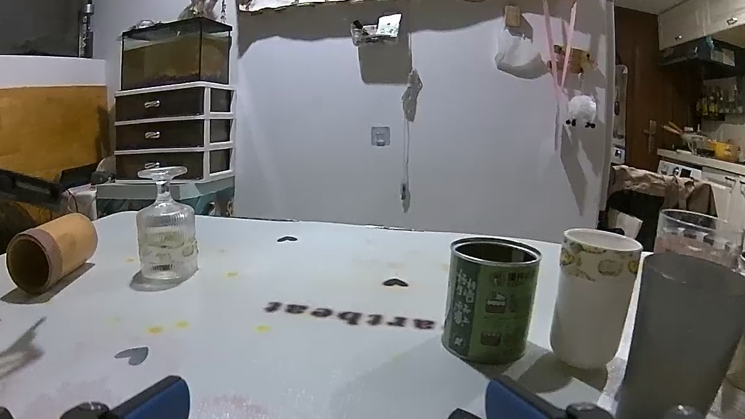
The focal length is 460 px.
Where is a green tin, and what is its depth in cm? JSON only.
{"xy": [491, 273], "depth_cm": 31.0}
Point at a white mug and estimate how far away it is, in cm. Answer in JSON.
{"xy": [600, 262], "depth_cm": 27.8}
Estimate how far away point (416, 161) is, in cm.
125.9
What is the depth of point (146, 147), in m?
1.213
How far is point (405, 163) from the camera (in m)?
1.268
